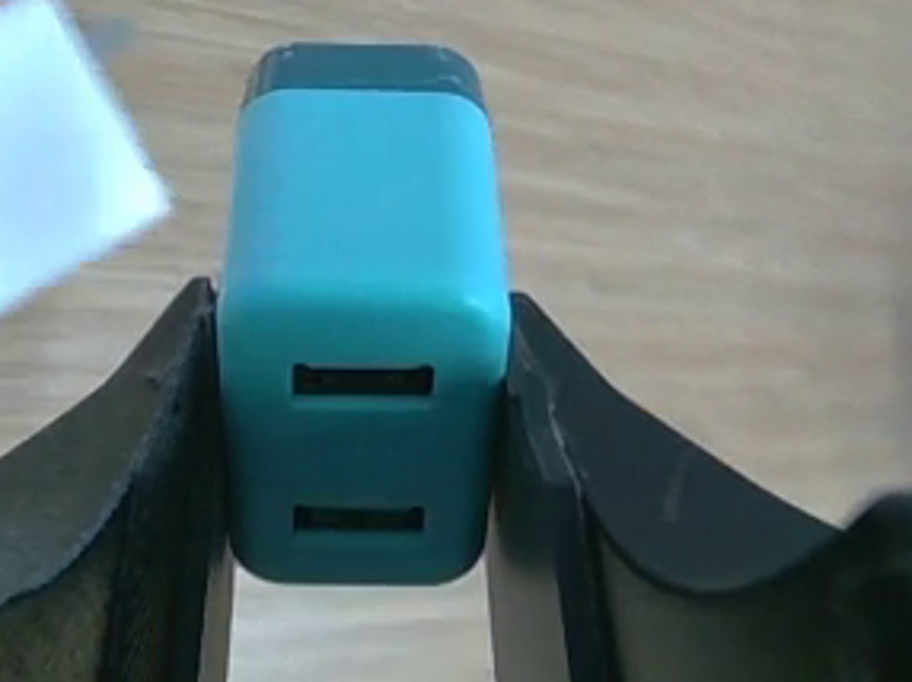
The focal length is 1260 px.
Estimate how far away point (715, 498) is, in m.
0.084
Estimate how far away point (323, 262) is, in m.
0.109
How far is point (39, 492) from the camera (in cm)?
8.6
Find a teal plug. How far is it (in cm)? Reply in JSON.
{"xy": [361, 304], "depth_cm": 10.7}
